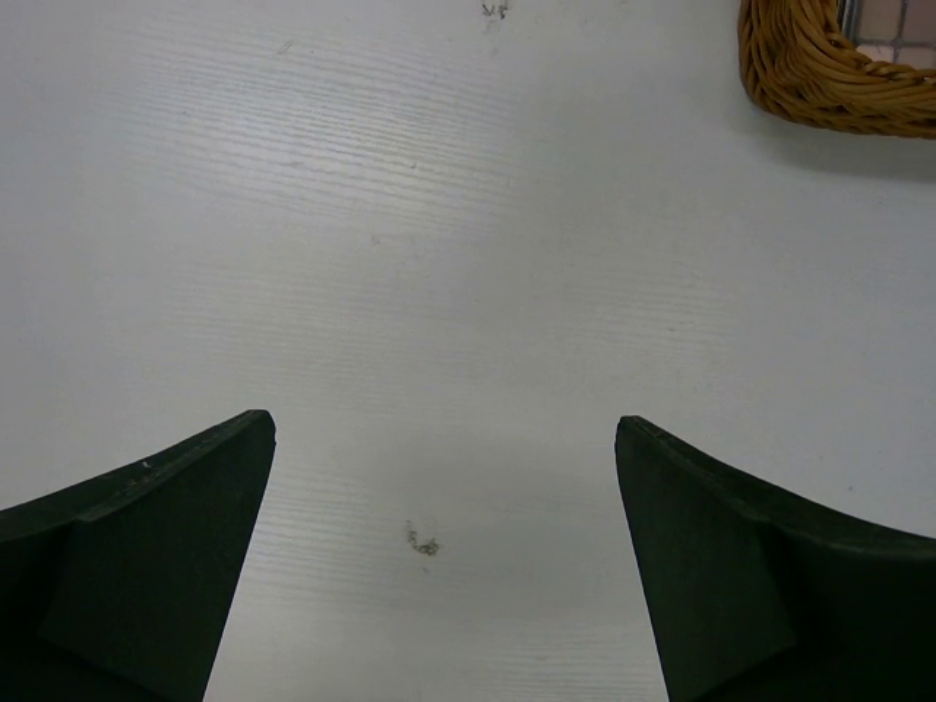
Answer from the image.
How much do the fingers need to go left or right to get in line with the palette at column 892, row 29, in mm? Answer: Close to 204 mm to the right.
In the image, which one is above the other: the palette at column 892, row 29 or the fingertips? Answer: The palette at column 892, row 29 appears above the fingertips in the image.
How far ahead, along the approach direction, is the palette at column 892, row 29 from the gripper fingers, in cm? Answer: 20.5 cm along the approach axis.
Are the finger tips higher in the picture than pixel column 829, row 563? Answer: Yes.
